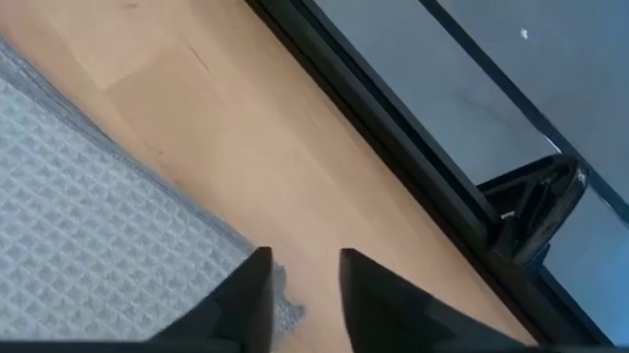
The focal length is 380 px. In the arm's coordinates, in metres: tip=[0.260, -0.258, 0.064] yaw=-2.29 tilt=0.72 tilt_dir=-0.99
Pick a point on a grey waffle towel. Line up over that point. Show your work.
Grey waffle towel: pixel (53, 248)
Spot straight below the gripper: (250, 300)
Offset right in the image ≈ -0.089 m
Offset up in the image ≈ 0.020 m
Image right, in the arm's axes = (cos(yaw), sin(yaw)) = (cos(-2.29), sin(-2.29)) = (-0.659, -0.752)
Image up, in the arm's axes = (-sin(yaw), cos(yaw)) = (0.752, -0.659)
Move = offset right · image right + offset up · image up = -0.089 · (-0.659, -0.752) + 0.020 · (0.752, -0.659) = (0.074, 0.054) m
Target = tip + move = (0.260, -0.258) + (0.074, 0.054) = (0.334, -0.204) m
Length of the move = √(0.074² + 0.054²) = 0.092 m
Lined up before moving (within 0.02 m)? 0.092 ≥ 0.02, so no
